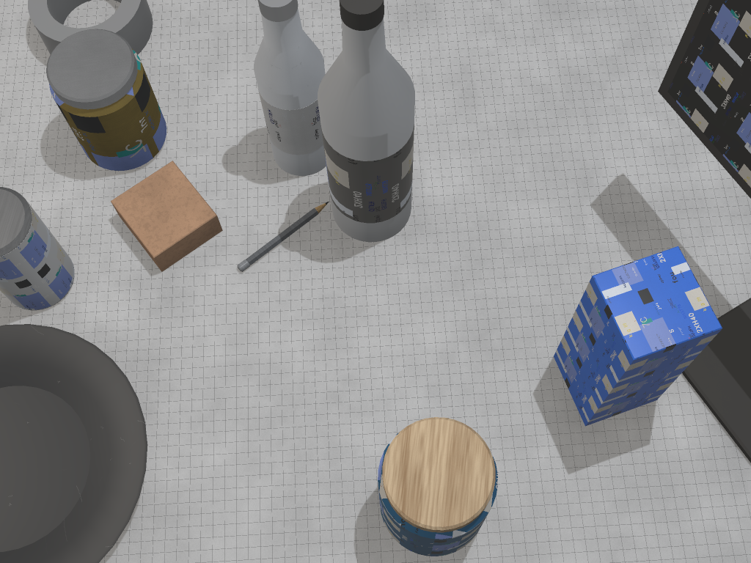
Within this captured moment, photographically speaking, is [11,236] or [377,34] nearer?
[377,34]

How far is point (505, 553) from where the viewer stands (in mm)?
781

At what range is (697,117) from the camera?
0.77 m

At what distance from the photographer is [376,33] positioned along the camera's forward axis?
651 mm

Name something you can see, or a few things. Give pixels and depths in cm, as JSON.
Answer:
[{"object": "box", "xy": [634, 334], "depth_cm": 66.1}, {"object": "pencil", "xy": [280, 237], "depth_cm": 89.0}]

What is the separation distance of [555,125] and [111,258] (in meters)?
0.45

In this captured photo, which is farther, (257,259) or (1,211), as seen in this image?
(257,259)

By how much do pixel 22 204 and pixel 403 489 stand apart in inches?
15.27

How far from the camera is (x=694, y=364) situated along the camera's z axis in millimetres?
831

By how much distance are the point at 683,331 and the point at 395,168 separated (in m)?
0.26

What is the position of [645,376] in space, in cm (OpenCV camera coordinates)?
(20.4, 7.2, 71.8)

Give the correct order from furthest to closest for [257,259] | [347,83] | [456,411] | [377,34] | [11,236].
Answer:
1. [257,259]
2. [456,411]
3. [11,236]
4. [347,83]
5. [377,34]

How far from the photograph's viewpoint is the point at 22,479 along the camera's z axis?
0.81m

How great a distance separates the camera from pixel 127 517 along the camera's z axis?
779 millimetres

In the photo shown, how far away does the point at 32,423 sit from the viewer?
2.715 ft

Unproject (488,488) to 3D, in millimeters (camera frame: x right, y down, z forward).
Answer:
(81, 148, 677)

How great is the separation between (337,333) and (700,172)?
38.4cm

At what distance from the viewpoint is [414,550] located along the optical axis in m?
0.77
